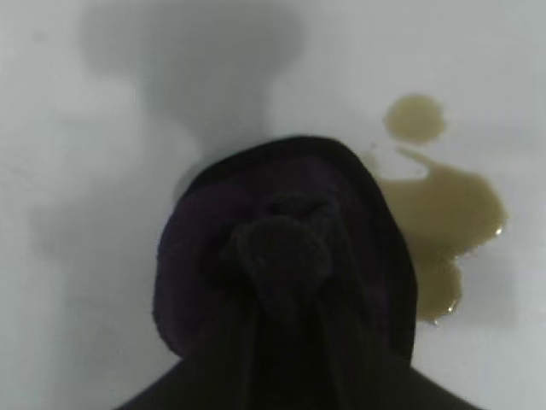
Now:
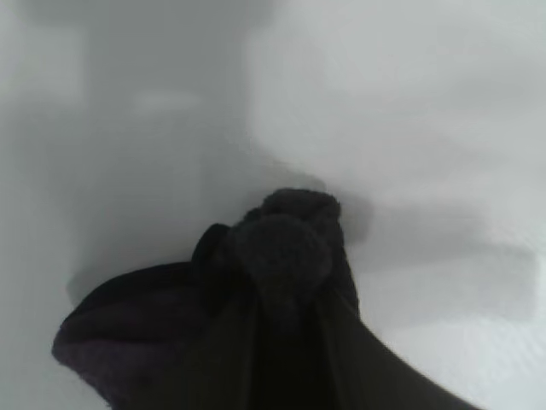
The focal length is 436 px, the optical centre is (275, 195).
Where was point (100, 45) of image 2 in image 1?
out of view
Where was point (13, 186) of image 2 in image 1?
[291, 87]
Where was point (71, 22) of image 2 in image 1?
out of view
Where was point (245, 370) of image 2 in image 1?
on the gripper
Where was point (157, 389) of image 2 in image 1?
on the gripper
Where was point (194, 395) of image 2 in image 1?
on the gripper
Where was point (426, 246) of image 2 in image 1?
out of view
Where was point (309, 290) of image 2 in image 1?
on the gripper
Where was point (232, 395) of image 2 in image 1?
on the gripper
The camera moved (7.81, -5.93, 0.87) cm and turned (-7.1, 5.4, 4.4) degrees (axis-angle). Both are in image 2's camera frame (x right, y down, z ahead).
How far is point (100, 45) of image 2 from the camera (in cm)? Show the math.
Same point in image 1: out of view, so can't triangulate
Estimated depth ≈ 14.3 cm
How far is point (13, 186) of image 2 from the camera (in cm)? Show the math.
Same point in image 1: (291, 87)
Lens distortion: small
Corrected for the turn = (291, 87) rotated by (7.1, -5.4, -4.4) degrees = (239, 28)
Parallax in x = 239 - 13 = 226 px
Pixels from centre = 239 - 275 = -36 px
Depth = (focal length · move right - pixels from centre · move ahead) / parallax = (436 · 7.81 - (-36) · 0.87) / 226 = (3405.16 - (-31.32)) / 226 = 3436.48 / 226 = 15.2 cm
